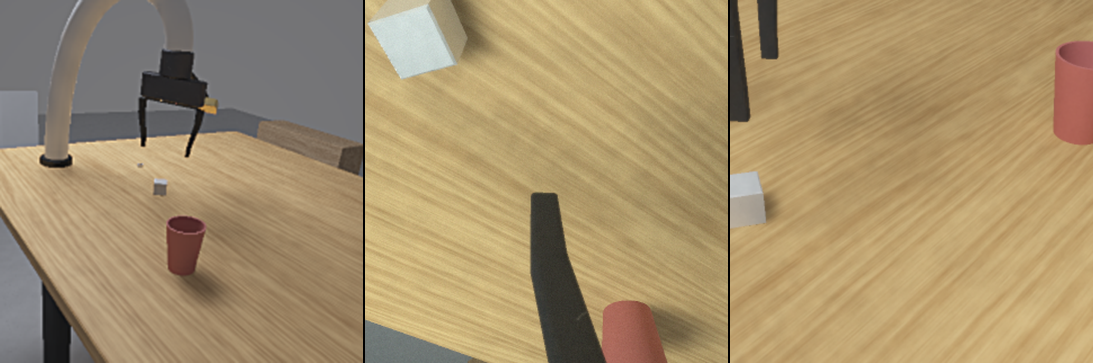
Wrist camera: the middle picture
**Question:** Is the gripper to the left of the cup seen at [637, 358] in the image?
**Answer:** Yes.

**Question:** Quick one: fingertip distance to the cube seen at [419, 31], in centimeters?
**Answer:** 8.8 cm.

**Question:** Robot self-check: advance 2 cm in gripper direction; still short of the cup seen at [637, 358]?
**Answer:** Yes.

